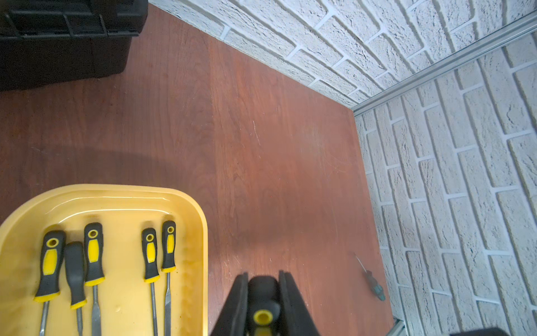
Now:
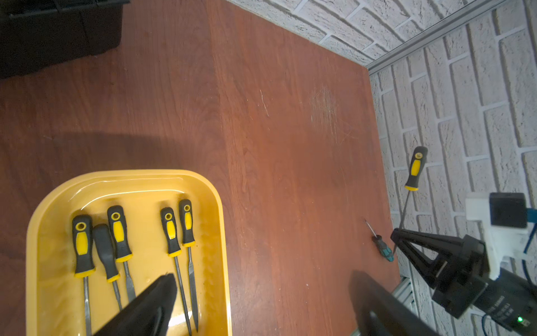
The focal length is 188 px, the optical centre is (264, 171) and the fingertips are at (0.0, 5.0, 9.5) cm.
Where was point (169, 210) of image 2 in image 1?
[152, 231]
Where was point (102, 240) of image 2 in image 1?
[74, 260]
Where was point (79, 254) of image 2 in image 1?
[44, 274]
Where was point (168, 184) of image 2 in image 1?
[154, 204]
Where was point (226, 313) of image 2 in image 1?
out of view
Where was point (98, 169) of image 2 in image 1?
[81, 183]
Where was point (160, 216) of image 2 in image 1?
[141, 237]
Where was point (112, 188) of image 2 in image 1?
[94, 204]
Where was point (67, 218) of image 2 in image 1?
[39, 233]
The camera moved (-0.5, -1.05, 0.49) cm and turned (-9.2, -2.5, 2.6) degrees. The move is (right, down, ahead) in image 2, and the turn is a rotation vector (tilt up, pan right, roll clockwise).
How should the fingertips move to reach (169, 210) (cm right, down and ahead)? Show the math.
Same point in image 1: (152, 231)
Lens distortion: small
With the camera's turn undone = (152, 231) rotated by (9.2, 2.5, -2.6) degrees = (169, 203)
Parallax in y = 203 - 210 = -7 px, too small to triangulate
Estimated depth ≈ 25.3 cm
Right of the camera ≈ -12.8 cm
Down from the camera ≈ 4.9 cm
From the fingertips = (right, down, depth) - fingertips = (-12.8, 4.9, 25.3) - (0.0, 5.0, 9.5) = (-12.8, -0.1, 15.8) cm
Between the fingers? no
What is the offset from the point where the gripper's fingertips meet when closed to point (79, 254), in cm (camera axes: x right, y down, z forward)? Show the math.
Same point in image 1: (44, 274)
Lens distortion: small
With the camera's turn undone = (44, 274) rotated by (9.2, 2.5, -2.6) degrees = (80, 242)
Parallax in y = 242 - 254 = -12 px
Pixels from centre = 242 - 171 = 71 px
Depth = (focal length · move down - pixels from centre · move ahead) / parallax = (188 · (-1.05) - 71 · 0.49) / (-12) = (-197.4 - 34.79) / (-12) = -232.19 / (-12) = 19.3 cm
Right of the camera ≈ -19.2 cm
Down from the camera ≈ 8.0 cm
From the fingertips = (right, down, depth) - fingertips = (-19.2, 8.0, 19.3) - (0.0, 5.0, 9.5) = (-19.2, 3.0, 9.8) cm
Between the fingers? no
